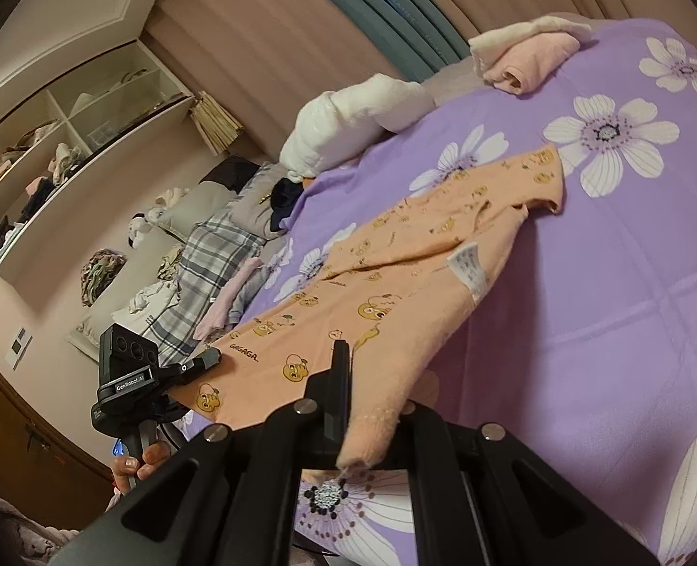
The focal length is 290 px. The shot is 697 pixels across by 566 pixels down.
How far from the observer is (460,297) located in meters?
0.127

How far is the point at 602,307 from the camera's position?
0.500ft

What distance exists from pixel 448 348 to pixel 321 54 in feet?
5.174

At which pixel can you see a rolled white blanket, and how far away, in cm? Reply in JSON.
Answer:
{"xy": [354, 119], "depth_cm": 63.2}

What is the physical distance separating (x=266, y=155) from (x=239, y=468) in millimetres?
2038

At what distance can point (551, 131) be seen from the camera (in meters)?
0.322

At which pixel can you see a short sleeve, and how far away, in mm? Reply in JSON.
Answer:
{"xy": [543, 176], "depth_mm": 265}

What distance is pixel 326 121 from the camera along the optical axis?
2.116 ft

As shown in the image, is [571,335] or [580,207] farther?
[580,207]

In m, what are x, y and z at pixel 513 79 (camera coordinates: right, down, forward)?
(0.314, -0.389, 0.385)

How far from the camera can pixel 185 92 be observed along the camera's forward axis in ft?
4.606

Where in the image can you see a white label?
(469, 266)

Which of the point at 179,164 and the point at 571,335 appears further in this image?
the point at 179,164

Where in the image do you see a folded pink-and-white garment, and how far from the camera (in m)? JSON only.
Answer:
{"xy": [528, 58], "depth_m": 0.336}

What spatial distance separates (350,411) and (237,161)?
1.888 m

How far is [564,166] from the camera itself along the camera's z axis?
0.269 meters

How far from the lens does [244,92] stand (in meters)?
1.444

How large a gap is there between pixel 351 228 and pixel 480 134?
0.345 meters

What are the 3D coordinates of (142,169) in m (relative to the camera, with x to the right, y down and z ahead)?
(-1.327, -0.715, 1.400)

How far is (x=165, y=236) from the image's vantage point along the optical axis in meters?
1.307

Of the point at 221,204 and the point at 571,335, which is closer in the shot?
the point at 571,335
